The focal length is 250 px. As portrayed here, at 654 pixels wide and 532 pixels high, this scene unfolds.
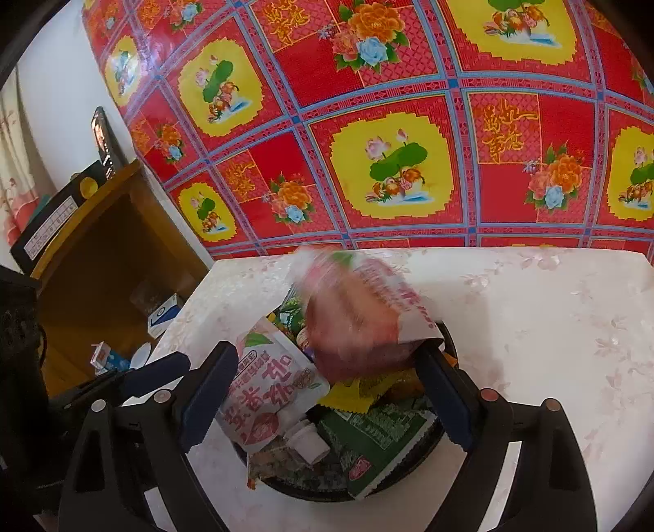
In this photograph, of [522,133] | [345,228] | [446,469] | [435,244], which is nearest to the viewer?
[446,469]

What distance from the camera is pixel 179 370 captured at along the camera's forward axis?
0.503 feet

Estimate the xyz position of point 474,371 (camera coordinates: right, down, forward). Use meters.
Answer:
(0.099, 0.066, 0.140)

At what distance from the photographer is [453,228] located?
236mm

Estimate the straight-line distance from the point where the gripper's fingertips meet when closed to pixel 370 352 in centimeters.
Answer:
3.0

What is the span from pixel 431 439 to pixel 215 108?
1.143 ft

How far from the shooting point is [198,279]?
0.485 m

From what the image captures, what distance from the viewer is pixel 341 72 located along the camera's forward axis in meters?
0.160

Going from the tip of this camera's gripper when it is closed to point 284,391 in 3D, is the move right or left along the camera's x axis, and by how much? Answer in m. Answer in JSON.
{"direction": "left", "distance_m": 0.025}

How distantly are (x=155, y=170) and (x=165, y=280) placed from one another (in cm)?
31.8

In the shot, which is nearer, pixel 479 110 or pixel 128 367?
pixel 479 110

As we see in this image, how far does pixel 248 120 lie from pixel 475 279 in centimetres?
27.2

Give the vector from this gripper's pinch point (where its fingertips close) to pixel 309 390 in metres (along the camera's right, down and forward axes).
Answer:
(-0.012, 0.030, 0.005)

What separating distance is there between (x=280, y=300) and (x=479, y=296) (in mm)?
196

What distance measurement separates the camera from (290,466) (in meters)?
0.115

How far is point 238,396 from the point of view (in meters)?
0.123

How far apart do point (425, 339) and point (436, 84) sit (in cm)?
18.7

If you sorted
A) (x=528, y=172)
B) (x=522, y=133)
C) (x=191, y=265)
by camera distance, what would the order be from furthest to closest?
(x=191, y=265) → (x=528, y=172) → (x=522, y=133)

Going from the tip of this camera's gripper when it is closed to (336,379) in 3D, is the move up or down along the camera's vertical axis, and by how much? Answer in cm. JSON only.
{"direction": "down", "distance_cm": 2.0}

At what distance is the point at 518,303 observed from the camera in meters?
0.156

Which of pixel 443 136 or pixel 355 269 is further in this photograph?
pixel 443 136

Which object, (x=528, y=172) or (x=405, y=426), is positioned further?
(x=528, y=172)

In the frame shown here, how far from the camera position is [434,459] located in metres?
0.111

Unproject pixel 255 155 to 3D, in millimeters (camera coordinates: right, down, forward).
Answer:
(-83, -134, 254)

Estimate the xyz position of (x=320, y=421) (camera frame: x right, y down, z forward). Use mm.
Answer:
(-4, 82, 123)

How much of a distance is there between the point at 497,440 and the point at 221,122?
333mm

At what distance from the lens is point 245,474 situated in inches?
5.42
